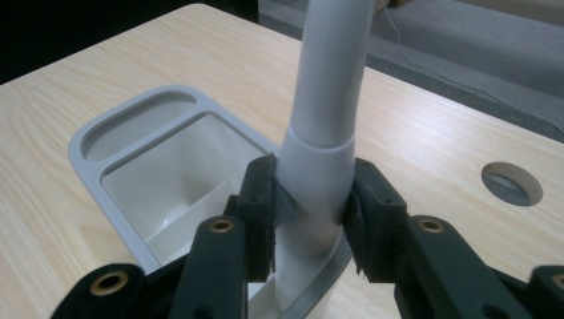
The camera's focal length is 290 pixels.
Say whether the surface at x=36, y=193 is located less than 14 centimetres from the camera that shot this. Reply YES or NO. NO
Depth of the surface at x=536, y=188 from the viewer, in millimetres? Roughly 258 millimetres from the viewpoint.
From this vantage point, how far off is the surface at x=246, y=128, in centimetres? Depth: 15.4 centimetres.
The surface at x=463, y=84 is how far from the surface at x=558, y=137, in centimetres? Estimated: 42.5 centimetres.
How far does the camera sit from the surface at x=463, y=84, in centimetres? The depth is 138.0 centimetres.
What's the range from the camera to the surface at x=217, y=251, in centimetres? About 6.1 centimetres.
